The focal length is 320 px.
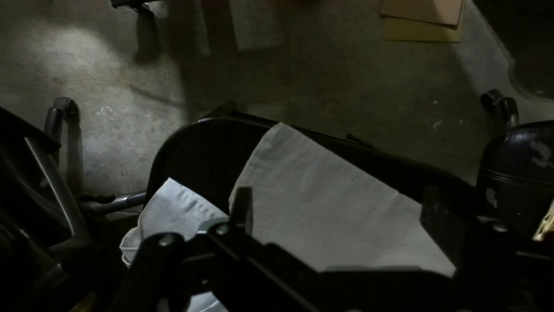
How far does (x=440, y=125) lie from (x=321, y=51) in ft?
1.558

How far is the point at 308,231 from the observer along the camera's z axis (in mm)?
353

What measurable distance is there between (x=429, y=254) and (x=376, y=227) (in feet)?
0.214

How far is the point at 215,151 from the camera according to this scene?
341 millimetres

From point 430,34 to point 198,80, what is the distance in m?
0.784

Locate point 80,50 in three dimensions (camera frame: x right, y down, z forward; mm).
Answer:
(-654, -353, 1046)

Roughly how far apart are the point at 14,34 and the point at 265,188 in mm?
1187

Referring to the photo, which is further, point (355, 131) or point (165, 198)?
point (355, 131)

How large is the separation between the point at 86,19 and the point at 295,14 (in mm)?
682

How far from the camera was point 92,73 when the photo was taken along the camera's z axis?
3.454ft

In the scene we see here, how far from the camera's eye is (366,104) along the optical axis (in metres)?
1.072

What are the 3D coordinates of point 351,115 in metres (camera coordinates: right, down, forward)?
(0.242, -0.145, 1.074)

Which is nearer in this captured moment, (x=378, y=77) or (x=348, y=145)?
(x=348, y=145)

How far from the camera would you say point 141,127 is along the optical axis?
107.1 cm

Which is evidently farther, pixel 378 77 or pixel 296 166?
pixel 378 77

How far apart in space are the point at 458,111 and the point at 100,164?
123.3 centimetres

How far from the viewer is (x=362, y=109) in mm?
1073

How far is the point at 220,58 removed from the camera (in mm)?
1050

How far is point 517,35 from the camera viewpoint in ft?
3.497

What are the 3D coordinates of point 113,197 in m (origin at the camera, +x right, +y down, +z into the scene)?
(-0.443, 0.106, 0.845)

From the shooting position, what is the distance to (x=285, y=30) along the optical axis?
1.045m
